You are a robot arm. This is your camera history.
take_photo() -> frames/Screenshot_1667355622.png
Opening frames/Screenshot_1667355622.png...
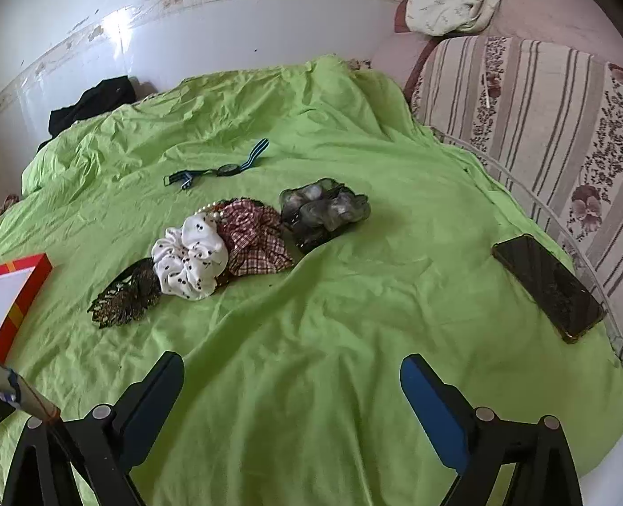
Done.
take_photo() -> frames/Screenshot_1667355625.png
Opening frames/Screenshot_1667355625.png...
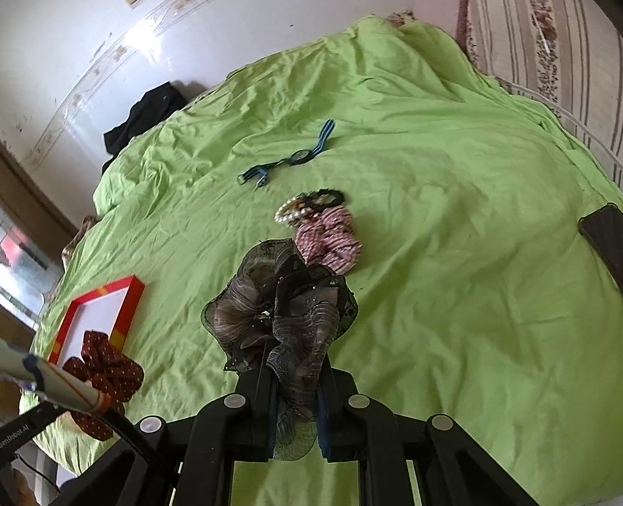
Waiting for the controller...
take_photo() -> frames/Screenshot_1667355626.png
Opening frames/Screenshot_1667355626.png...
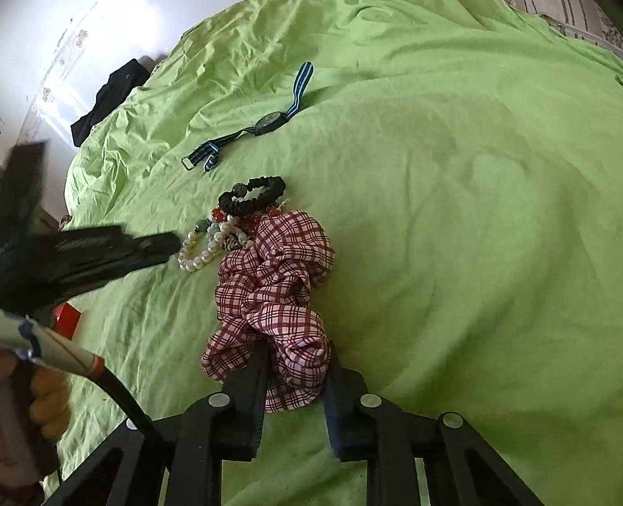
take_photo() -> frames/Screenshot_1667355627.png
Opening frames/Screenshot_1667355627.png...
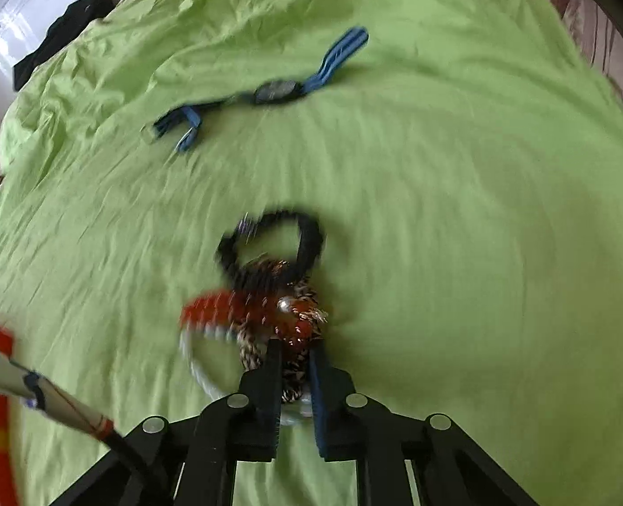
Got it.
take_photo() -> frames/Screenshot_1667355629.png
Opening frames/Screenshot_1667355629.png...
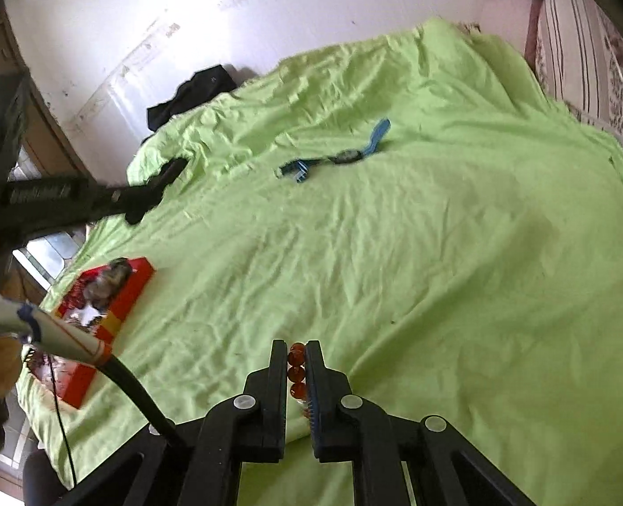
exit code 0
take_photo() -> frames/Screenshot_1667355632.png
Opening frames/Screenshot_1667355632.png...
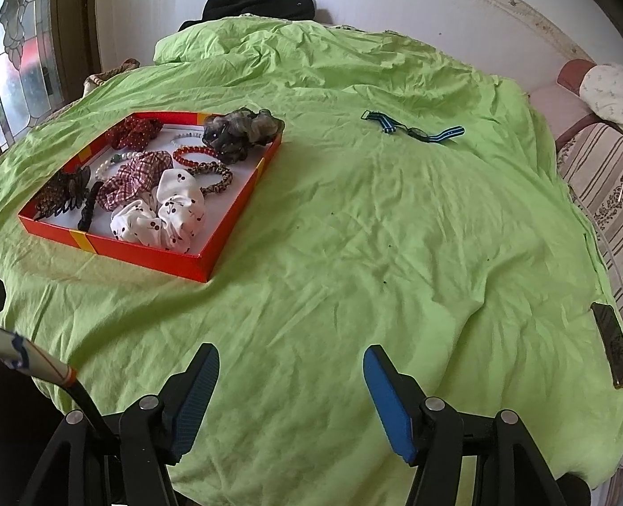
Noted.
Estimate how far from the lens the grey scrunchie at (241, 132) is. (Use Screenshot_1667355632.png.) 26.4 centimetres
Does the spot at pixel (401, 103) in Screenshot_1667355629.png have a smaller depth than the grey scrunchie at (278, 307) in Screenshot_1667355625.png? no
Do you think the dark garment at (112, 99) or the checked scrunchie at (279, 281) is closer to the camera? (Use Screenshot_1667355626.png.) the checked scrunchie
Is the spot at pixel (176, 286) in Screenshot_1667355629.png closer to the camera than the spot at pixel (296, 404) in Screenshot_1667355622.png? no
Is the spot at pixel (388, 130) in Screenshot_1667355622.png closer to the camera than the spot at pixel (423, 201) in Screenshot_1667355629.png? no
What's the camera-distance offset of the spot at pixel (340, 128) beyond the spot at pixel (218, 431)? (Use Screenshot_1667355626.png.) 16.5 centimetres
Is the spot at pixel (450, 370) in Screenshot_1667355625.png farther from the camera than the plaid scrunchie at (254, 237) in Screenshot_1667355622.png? no
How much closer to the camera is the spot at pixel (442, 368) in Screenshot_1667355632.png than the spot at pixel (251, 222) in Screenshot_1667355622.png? 9.5 centimetres
